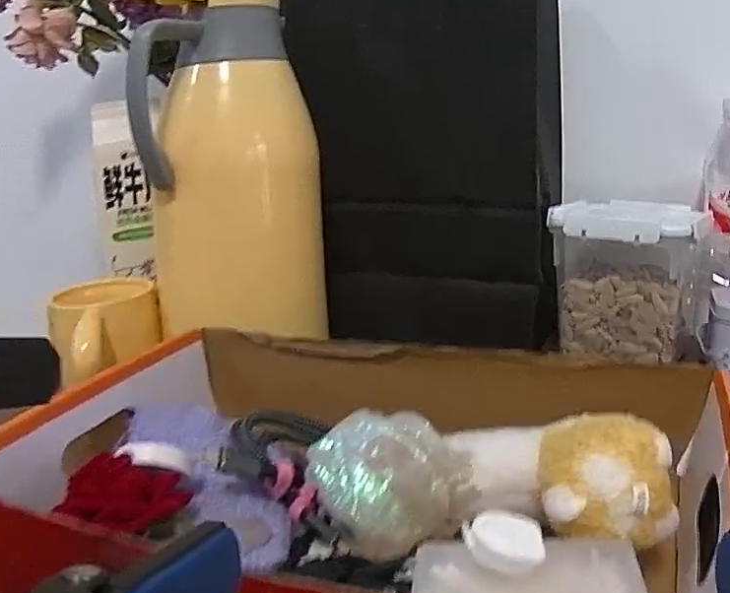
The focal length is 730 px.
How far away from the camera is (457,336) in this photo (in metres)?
0.629

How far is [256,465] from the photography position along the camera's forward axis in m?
0.325

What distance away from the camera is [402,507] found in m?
0.294

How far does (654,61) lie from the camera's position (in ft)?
2.021

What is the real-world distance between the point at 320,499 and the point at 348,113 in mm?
419

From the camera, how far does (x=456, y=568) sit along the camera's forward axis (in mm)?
252

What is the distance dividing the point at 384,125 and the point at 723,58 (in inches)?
12.45

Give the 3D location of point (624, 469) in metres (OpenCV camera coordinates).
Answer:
(0.099, 0.067, 0.265)

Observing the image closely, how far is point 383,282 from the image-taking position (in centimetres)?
65.0

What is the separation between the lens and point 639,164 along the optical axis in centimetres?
64.6

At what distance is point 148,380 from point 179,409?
0.113 feet

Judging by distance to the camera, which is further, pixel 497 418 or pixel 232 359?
pixel 232 359

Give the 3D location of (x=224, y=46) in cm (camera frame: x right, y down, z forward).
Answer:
(-11.2, -19.1, 53.3)

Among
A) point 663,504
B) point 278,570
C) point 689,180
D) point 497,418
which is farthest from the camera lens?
point 689,180

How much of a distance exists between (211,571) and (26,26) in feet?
2.092

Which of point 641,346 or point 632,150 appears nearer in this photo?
point 641,346

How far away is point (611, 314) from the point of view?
1.815 ft

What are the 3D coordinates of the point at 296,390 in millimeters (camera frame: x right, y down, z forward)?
(-44, 59, 463)

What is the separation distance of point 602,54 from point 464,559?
1.747 ft

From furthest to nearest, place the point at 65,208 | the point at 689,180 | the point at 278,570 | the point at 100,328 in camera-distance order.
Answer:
the point at 65,208, the point at 689,180, the point at 100,328, the point at 278,570

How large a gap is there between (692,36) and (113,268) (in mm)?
582

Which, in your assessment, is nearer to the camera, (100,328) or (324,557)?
(324,557)

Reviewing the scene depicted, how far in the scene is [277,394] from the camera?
46.9 centimetres
